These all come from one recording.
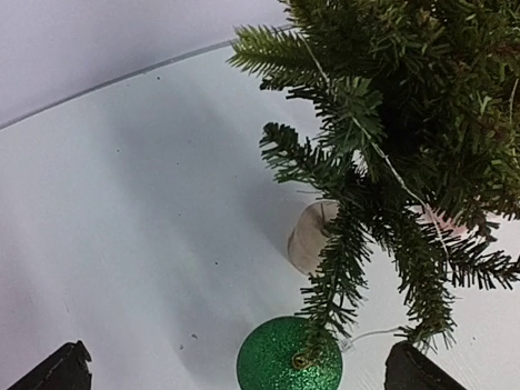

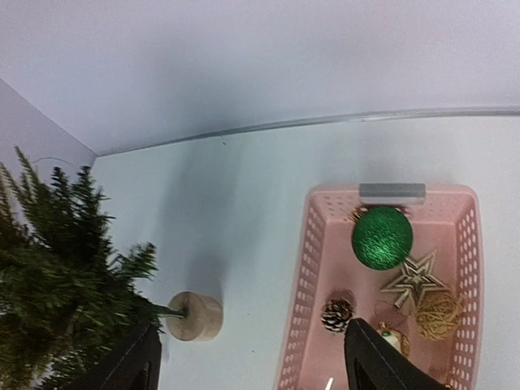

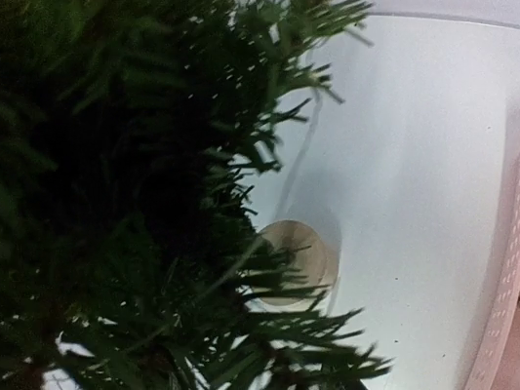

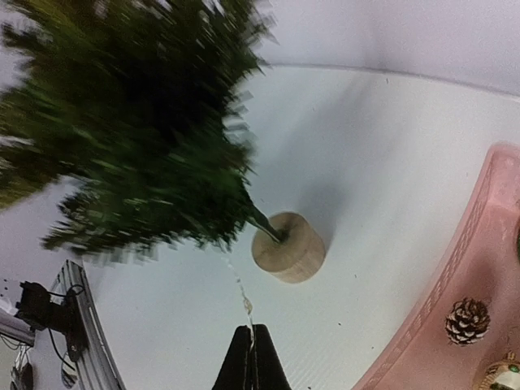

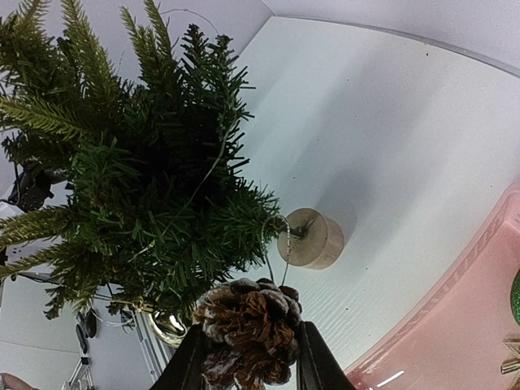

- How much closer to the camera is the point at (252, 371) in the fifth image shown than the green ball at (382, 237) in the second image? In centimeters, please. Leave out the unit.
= 20.7
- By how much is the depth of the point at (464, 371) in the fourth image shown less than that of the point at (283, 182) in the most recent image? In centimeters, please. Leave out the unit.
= 28.2
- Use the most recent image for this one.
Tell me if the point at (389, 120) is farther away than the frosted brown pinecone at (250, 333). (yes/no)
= yes
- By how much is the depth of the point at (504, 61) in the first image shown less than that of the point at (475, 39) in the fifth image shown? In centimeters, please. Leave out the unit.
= 13.8
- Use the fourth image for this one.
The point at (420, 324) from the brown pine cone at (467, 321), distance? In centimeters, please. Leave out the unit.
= 5.1
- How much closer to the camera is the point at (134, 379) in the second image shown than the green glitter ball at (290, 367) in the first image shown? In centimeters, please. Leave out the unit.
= 15.5
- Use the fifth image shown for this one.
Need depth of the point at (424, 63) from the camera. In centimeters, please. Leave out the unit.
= 33.3
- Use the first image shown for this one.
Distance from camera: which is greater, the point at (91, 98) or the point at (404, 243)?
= point at (91, 98)
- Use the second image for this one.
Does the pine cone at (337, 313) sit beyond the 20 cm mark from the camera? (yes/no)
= yes
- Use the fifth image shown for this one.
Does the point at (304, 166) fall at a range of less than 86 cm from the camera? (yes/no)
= yes
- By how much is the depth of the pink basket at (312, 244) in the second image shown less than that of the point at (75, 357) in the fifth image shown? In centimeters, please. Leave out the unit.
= 116.8
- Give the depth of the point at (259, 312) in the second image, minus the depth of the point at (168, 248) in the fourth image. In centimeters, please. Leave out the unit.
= -10.3
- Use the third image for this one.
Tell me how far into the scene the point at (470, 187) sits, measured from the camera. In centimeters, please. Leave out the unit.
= 27.4
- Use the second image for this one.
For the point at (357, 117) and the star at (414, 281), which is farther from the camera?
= point at (357, 117)
